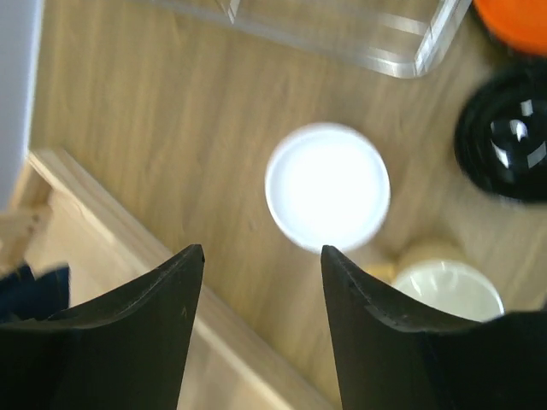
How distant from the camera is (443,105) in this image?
1.046ft

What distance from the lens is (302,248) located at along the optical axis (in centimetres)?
39.4

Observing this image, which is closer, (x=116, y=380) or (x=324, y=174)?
(x=116, y=380)

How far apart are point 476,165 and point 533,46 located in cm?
9.6

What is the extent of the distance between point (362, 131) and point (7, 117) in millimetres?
521

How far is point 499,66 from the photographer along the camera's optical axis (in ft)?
0.977

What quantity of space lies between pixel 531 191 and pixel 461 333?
0.970 ft

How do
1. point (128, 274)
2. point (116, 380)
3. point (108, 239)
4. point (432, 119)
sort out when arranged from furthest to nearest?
point (128, 274) → point (108, 239) → point (432, 119) → point (116, 380)

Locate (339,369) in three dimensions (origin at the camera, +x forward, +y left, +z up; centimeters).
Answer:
(10.6, -2.0, -5.1)

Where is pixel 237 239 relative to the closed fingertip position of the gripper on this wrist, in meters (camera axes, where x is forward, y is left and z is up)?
(0.273, 0.042, -0.020)

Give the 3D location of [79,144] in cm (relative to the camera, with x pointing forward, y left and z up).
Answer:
(48.9, 29.0, 9.5)

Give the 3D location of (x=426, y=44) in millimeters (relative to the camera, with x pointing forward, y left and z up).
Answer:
(315, -144, 156)

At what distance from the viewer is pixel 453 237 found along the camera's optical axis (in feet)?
1.103

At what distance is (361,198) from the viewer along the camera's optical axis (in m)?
0.348

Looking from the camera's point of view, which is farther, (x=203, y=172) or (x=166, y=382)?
(x=203, y=172)

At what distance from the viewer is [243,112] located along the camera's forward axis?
0.391 meters

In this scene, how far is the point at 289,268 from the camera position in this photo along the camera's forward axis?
0.404 metres

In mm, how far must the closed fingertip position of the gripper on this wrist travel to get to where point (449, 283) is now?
173

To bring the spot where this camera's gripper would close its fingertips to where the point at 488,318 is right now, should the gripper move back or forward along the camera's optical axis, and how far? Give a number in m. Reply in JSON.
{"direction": "forward", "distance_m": 0.102}

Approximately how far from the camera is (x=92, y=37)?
44.8cm

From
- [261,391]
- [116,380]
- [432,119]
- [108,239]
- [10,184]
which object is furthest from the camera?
[10,184]

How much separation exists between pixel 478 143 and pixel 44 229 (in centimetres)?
61.3

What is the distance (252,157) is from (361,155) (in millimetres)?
136

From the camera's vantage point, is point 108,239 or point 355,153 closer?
point 355,153

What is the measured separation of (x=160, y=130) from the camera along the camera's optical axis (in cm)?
43.5

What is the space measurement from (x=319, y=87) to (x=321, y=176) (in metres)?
0.095

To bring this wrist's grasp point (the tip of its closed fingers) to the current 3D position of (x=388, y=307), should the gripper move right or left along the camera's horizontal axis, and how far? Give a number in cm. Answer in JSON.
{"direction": "right", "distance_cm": 3.3}
